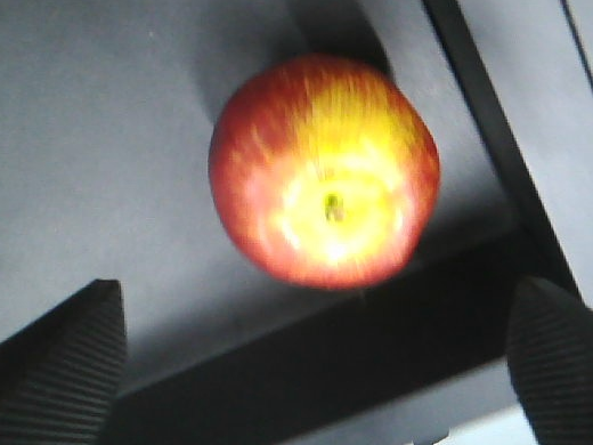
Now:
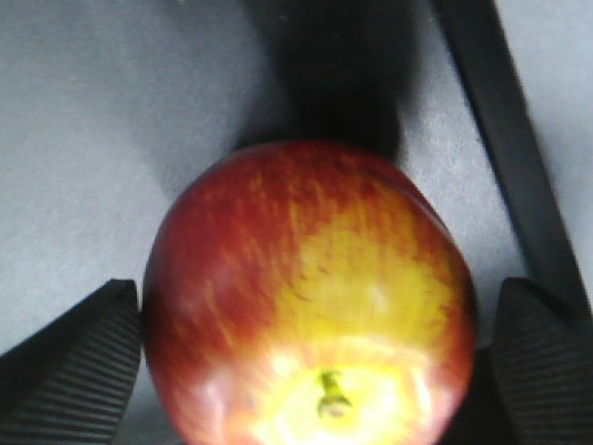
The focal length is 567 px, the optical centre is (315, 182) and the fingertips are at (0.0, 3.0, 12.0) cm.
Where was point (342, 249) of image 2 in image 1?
[338, 102]
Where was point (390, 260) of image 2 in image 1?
[369, 109]
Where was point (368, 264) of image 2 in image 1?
[355, 111]
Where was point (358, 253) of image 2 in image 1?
[348, 105]
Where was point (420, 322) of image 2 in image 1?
[390, 148]
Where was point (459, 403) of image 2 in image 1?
[421, 216]
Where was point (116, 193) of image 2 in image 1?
[179, 114]
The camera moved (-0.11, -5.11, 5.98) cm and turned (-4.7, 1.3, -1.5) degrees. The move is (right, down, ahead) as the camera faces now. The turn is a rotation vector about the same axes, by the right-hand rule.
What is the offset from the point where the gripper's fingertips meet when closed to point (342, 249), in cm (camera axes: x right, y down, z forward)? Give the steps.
In image 1: (338, 102)
Lens distortion: small
With the camera's turn undone = (338, 102) rotated by (4.7, -1.3, 1.5) degrees = (328, 54)
Parallax in y = 54 - 249 = -195 px
Pixels from centre = 54 - 182 = -128 px
Depth = (focal length * move down - pixels from centre * move ahead) / parallax = (567 * (-5.11) - (-128) * 5.98) / (-195) = (-2897.37 - (-765.44)) / (-195) = -2131.93 / (-195) = 10.9 cm
Right of the camera = (x - centre x) * depth / focal length = (342 - 315) * 10.9 / 567 = 0.5 cm
Down from the camera = (y - centre y) * depth / focal length = (249 - 182) * 10.9 / 567 = 1.3 cm
Offset = (right, down, depth) - fingertips = (0.5, 1.3, 10.9) - (0.0, 3.0, 12.0) = (0.5, -1.7, -1.1) cm
Between the fingers? no
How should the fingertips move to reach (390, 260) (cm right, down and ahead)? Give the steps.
In image 1: (369, 109)
Lens distortion: small
With the camera's turn undone = (369, 109) rotated by (4.7, -1.3, 1.5) degrees = (359, 63)
Parallax in y = 63 - 260 = -197 px
Pixels from centre = 63 - 182 = -119 px
Depth = (focal length * move down - pixels from centre * move ahead) / parallax = (567 * (-5.11) - (-119) * 5.98) / (-197) = (-2897.37 - (-711.62)) / (-197) = -2185.75 / (-197) = 11.1 cm
Right of the camera = (x - centre x) * depth / focal length = (390 - 315) * 11.1 / 567 = 1.5 cm
Down from the camera = (y - centre y) * depth / focal length = (260 - 182) * 11.1 / 567 = 1.5 cm
Offset = (right, down, depth) - fingertips = (1.5, 1.5, 11.1) - (0.0, 3.0, 12.0) = (1.5, -1.5, -0.9) cm
Between the fingers? maybe
